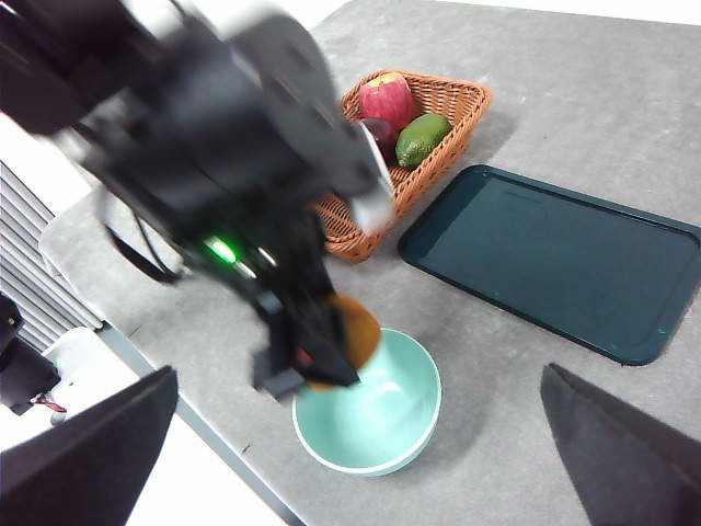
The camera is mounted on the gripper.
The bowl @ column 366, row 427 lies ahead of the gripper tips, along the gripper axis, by 0.236 m.
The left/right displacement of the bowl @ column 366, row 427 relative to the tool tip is 0.005 m to the right.
